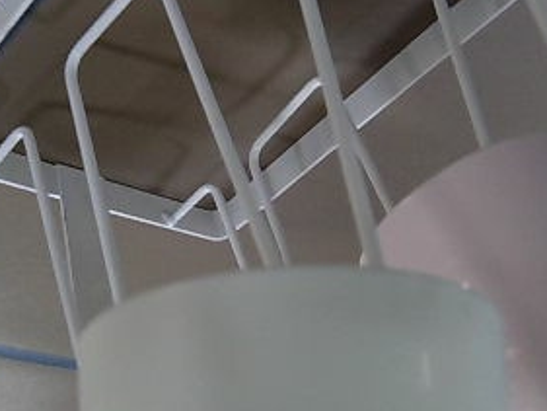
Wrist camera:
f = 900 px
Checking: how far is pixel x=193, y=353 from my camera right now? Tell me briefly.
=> About 0.111 m.
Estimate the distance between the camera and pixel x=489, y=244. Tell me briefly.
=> 0.218 m.
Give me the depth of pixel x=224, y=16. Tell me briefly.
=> Approximately 0.279 m.
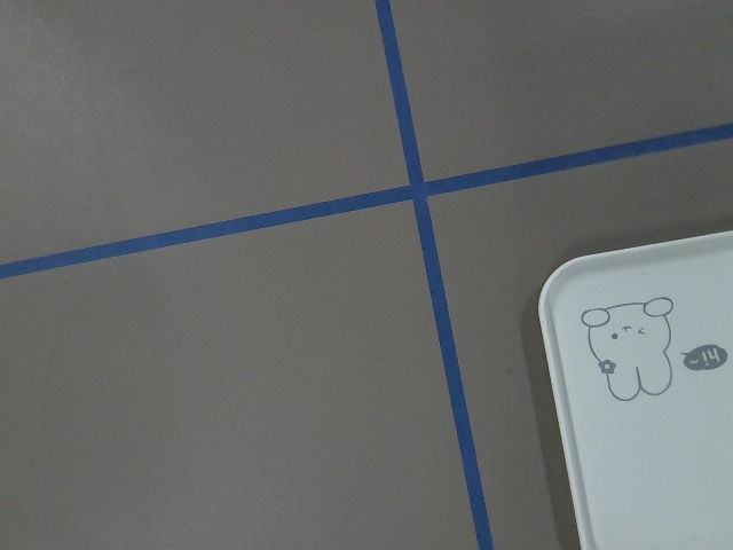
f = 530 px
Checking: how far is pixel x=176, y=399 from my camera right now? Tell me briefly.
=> About 0.370 m.
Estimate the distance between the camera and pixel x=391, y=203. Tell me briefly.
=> 0.364 m.
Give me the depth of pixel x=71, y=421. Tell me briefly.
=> Approximately 0.374 m.
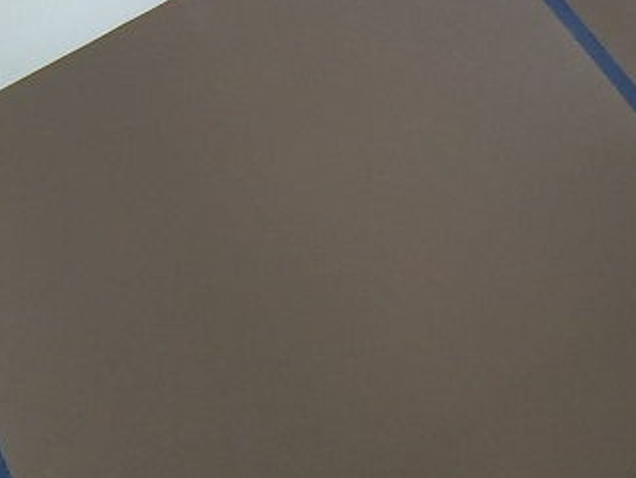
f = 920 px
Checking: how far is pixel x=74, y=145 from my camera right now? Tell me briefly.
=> About 0.569 m.
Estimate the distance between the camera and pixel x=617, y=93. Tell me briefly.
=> 0.516 m.
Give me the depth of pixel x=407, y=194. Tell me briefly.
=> Approximately 0.516 m.
